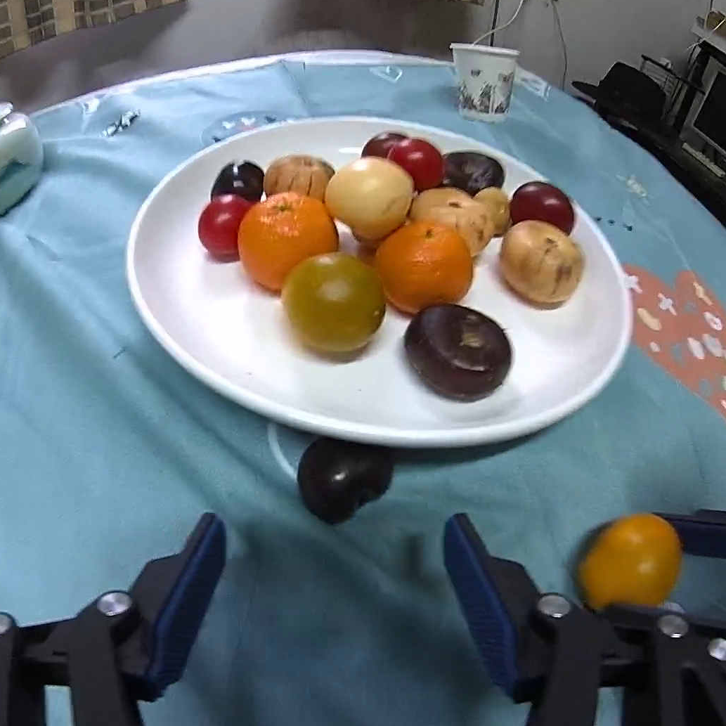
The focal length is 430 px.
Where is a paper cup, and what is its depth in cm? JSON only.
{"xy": [487, 69], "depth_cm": 30.3}
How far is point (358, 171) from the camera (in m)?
0.165
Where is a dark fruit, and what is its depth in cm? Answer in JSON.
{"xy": [459, 351], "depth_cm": 15.7}
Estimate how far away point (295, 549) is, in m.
0.143
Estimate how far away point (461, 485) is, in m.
0.158
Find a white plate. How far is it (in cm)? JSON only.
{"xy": [225, 329], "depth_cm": 17.9}
